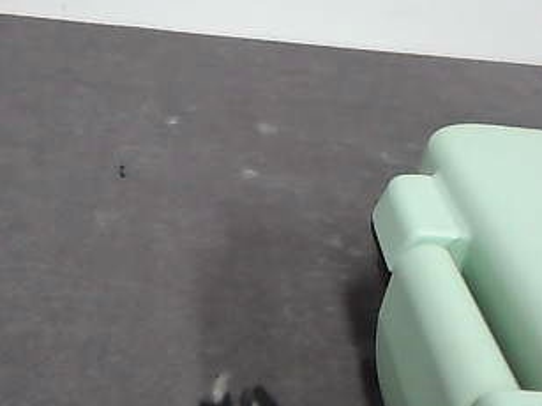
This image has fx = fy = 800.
The camera sees point (x=383, y=0) at a depth of 712 mm.
The camera sees point (x=168, y=253) at a depth of 395 mm.
The camera sees point (x=373, y=112) at a depth of 595 mm.
The camera sees point (x=295, y=122) at a depth of 560 mm.
The camera sees point (x=514, y=399) at a depth of 211 mm.
The camera sees point (x=13, y=371) at a depth of 309 mm.
In this image, the depth of point (x=67, y=101) is roughly 540 mm.
